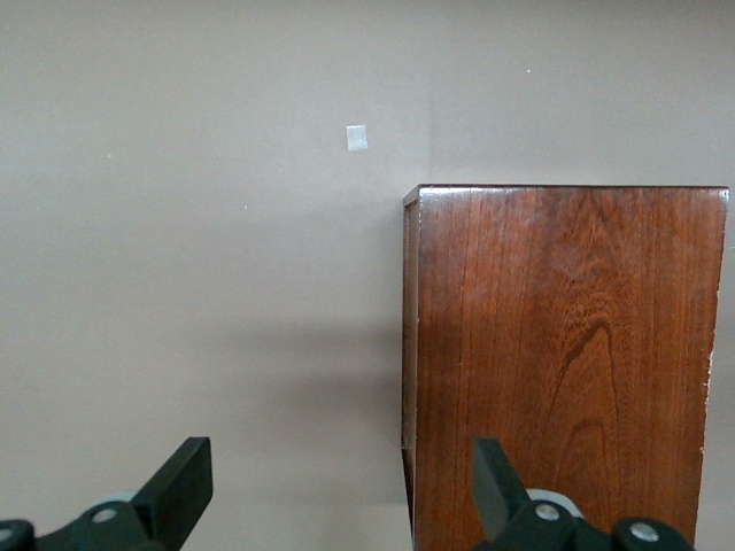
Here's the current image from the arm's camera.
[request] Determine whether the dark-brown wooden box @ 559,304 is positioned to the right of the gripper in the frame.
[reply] yes
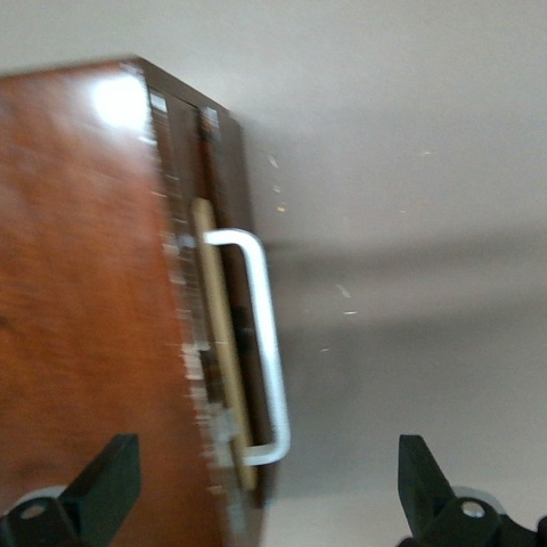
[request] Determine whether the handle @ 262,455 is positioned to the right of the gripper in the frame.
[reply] no
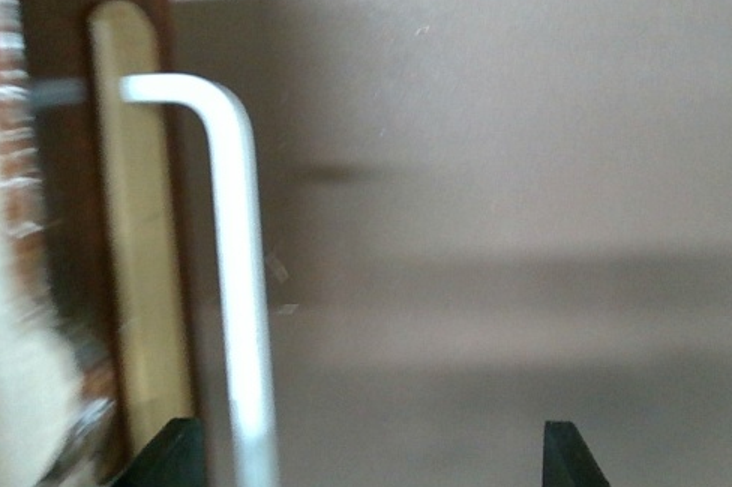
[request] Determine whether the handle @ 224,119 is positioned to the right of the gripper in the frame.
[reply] no
